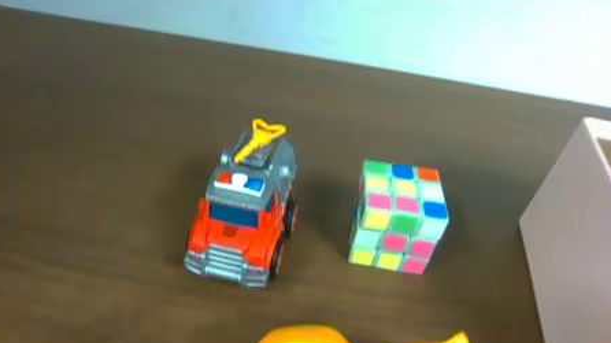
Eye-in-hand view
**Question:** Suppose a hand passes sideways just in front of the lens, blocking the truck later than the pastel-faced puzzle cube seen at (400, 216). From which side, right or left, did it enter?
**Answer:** right

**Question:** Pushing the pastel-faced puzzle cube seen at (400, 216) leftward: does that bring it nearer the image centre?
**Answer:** yes

